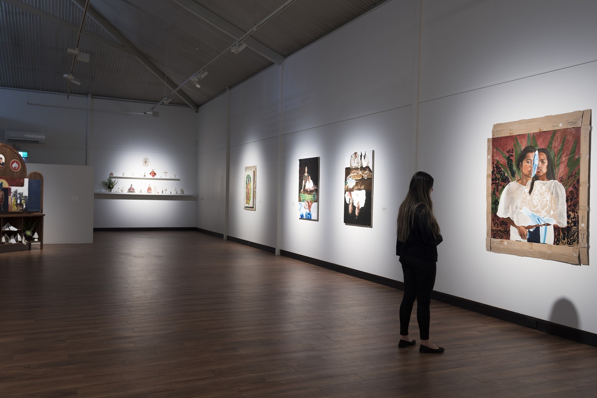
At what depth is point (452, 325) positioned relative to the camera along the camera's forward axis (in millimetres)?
6155

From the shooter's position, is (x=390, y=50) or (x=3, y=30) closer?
(x=390, y=50)

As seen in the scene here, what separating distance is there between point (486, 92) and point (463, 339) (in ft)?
11.2

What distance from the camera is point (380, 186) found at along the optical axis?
352 inches

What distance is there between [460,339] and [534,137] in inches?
104

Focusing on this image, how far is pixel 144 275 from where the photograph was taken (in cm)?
921

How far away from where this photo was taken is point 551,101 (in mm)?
5914

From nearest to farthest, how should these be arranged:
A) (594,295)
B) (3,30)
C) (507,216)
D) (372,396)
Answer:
(372,396)
(594,295)
(507,216)
(3,30)

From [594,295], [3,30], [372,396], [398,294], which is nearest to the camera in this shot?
[372,396]

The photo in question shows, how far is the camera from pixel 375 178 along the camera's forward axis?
9.09 m

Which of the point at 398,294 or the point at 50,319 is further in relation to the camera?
the point at 398,294

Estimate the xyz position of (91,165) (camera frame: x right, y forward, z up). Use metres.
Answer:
(-8.13, 18.70, 1.32)

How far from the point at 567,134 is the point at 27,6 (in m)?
14.5

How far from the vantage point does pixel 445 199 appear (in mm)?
7516

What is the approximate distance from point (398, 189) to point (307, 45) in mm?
4933

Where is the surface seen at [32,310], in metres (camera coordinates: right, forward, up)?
(-3.48, 6.21, -1.46)

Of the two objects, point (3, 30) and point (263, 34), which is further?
point (3, 30)

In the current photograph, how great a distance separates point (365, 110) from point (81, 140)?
13.6 m

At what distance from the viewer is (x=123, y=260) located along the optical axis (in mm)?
11100

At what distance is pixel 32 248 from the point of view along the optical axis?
1317 cm

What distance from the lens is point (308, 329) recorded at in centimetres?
575

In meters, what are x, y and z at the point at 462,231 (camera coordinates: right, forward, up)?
(2.41, 7.22, -0.48)

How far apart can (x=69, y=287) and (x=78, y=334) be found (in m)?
2.88
